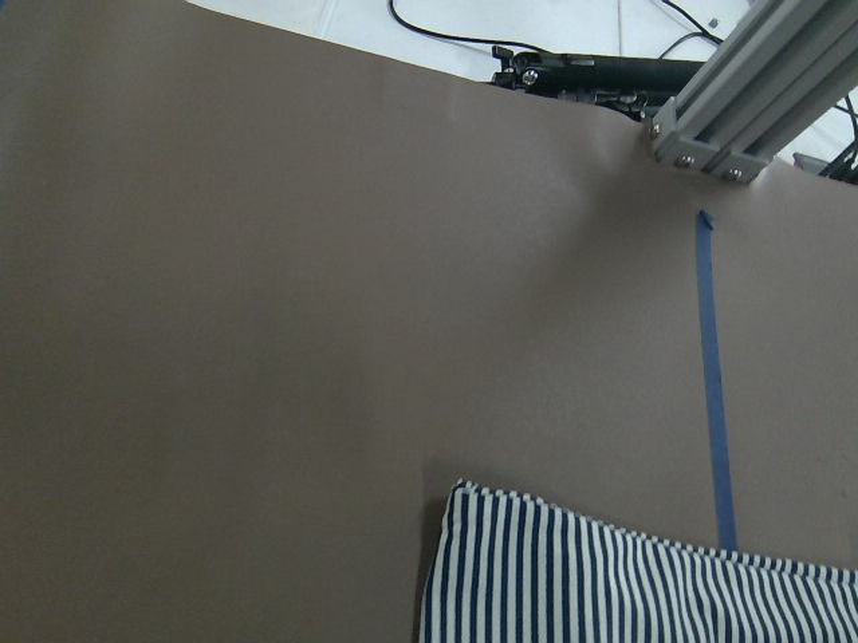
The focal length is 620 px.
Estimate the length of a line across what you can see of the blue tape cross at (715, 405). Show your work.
Real size ≈ 19.3 cm
Edges: (702, 210), (726, 548)
Size in the image = √((726 − 702)² + (548 − 210)²) = 339 px
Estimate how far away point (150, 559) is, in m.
0.24
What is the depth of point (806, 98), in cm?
32.7
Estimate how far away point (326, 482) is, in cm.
26.5
